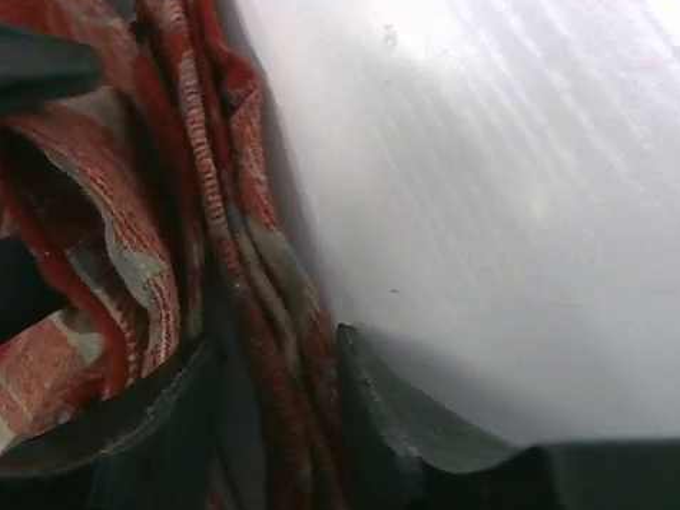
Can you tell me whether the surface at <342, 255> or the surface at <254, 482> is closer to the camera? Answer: The surface at <342, 255>
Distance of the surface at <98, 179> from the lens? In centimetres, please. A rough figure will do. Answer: 14 cm
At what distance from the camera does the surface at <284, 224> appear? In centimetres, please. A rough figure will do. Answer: 15 cm
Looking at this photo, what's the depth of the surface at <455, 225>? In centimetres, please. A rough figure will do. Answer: 12 cm
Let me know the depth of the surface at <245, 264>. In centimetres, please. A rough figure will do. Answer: 15 cm
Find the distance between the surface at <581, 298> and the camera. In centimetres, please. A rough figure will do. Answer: 11 cm
